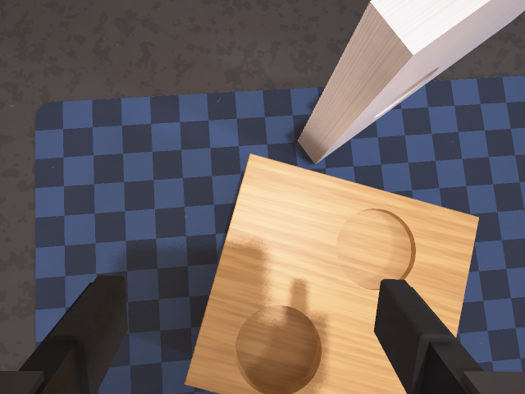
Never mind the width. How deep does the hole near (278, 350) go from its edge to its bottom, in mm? 15 mm
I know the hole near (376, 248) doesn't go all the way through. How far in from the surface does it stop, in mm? 6 mm
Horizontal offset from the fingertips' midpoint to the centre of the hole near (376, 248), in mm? 78 mm
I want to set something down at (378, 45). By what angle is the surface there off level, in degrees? 90°
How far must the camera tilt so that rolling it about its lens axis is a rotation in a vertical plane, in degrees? 82°
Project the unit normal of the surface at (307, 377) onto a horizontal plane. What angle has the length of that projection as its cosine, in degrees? 2°
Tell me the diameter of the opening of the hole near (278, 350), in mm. 50 mm
